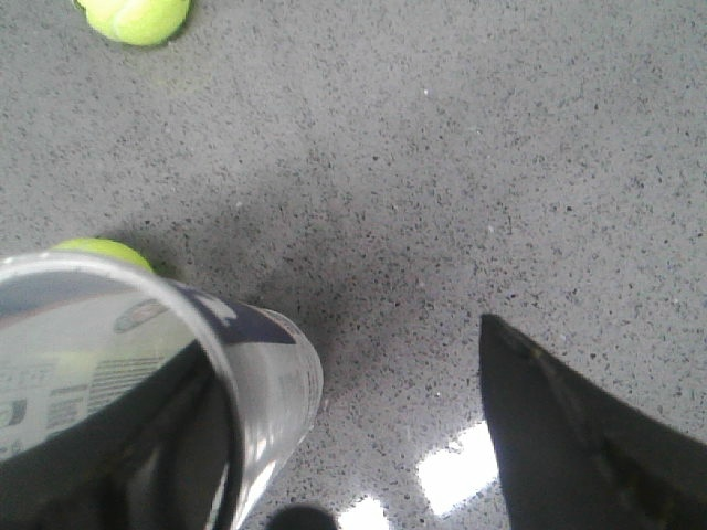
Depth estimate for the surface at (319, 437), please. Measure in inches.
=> 11.6
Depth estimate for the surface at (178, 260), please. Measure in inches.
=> 12.5
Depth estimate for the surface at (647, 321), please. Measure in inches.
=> 11.7
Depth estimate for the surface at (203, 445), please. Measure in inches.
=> 3.8
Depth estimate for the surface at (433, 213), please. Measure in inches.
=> 12.4
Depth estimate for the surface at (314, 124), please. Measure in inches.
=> 13.0
